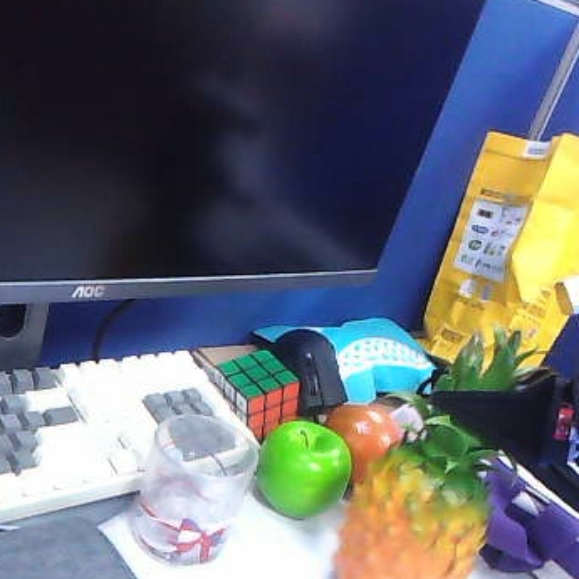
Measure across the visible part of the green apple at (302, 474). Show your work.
Real size ≈ 8.1 cm
Endpoints: (292, 517), (315, 424)
Apparent size = sqrt((315 - 292)^2 + (517 - 424)^2) = 96 px
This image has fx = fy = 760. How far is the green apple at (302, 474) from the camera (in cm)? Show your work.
Distance = focal length * real size / apparent size = 760 * 8.1 / 96 = 64.1 cm
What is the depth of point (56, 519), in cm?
54.4
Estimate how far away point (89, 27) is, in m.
0.417
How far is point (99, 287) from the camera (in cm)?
52.0
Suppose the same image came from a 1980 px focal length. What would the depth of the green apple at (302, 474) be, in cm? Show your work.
Distance = focal length * real size / apparent size = 1980 * 8.1 / 96 = 167.1 cm
